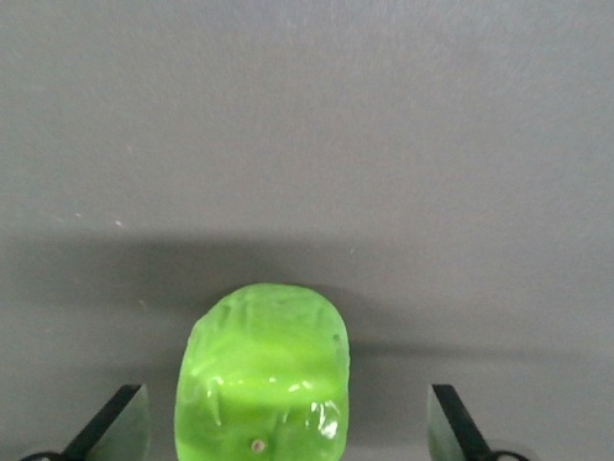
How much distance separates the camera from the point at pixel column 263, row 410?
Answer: 141 mm
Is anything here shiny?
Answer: Yes, the green object is.
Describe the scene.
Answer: A glossy, bright green object with a lumpy, rounded shape, perhaps a toy pepper, sits on a plain grey surface. It is at the bottom of the view, between the two gripper fingers. Soft shadows fall across the surface around it.
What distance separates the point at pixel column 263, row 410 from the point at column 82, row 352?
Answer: 120 mm
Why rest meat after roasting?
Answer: Resting lets the juices settle, so less runs out when the meat is cut.
